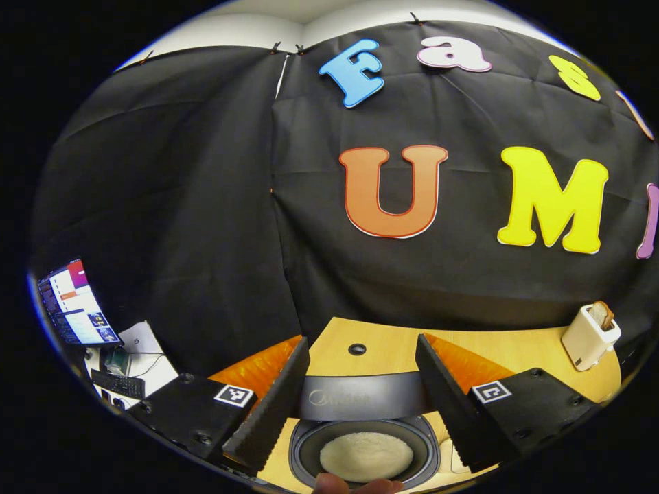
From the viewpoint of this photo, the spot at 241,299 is 76 cm away.
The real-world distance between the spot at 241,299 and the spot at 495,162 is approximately 95 cm.
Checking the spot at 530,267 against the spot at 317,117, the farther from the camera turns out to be the spot at 317,117.
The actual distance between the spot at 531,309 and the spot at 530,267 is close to 17 cm.
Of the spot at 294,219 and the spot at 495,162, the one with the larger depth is the spot at 294,219.
